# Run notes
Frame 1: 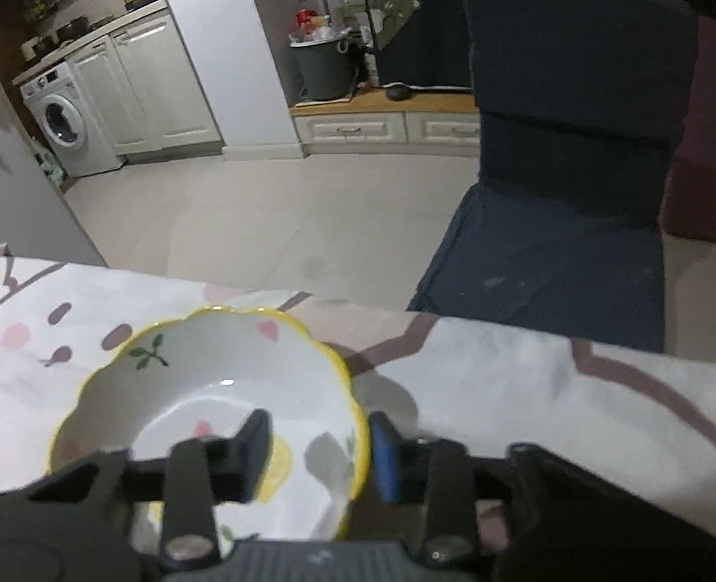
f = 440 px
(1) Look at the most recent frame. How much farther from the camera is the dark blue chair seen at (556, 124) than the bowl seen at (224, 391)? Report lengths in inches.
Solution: 18.7 inches
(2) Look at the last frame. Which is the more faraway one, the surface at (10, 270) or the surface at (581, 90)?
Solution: the surface at (581, 90)
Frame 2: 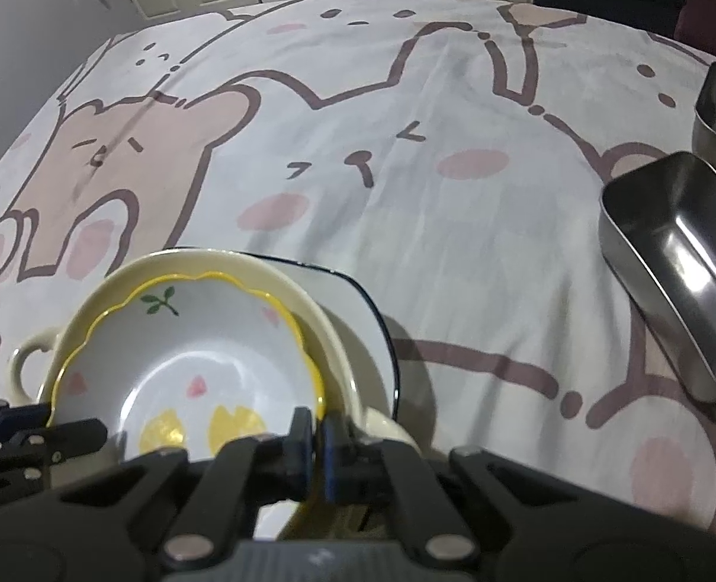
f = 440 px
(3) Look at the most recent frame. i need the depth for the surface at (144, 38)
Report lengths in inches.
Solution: 21.5 inches
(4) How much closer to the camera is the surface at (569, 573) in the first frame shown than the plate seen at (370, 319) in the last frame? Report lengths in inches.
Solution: 5.2 inches
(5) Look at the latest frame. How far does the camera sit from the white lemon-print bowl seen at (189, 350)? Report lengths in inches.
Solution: 7.9 inches
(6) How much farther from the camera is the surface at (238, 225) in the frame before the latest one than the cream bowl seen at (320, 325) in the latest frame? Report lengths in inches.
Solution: 60.3 inches
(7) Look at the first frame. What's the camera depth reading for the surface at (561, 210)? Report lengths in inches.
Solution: 30.7 inches
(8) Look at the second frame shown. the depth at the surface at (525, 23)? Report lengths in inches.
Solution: 14.8 inches
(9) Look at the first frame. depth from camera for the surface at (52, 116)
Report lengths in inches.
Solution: 87.5 inches
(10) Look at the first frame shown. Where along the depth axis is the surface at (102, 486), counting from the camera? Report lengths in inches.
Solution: 2.6 inches
